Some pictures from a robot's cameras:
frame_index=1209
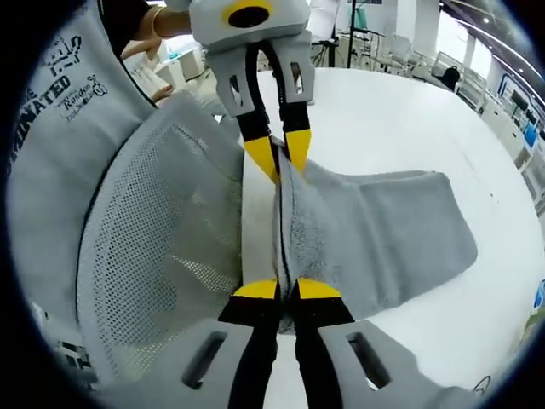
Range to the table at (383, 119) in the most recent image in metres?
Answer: 0.362
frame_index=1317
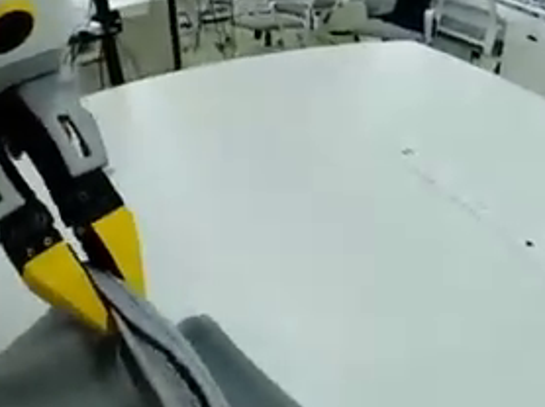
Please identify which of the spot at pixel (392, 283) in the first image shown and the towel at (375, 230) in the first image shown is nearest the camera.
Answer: spot at pixel (392, 283) in the first image shown
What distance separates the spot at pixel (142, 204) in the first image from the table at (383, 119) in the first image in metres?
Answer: 0.498
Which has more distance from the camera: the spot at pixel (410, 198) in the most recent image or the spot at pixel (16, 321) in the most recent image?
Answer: spot at pixel (410, 198) in the most recent image
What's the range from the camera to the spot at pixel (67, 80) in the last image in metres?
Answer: 0.190
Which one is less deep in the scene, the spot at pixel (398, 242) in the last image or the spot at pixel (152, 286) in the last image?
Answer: spot at pixel (152, 286) in the last image
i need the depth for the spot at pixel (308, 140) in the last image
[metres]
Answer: 0.546
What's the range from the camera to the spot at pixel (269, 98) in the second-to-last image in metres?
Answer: 0.443
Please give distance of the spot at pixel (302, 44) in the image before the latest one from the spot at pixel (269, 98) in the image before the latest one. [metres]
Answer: 0.376
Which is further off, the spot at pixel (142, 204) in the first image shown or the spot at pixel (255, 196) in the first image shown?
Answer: spot at pixel (255, 196) in the first image shown
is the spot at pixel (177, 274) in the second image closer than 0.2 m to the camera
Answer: nope
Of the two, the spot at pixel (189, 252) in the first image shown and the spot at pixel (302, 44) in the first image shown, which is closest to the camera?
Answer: spot at pixel (302, 44) in the first image shown
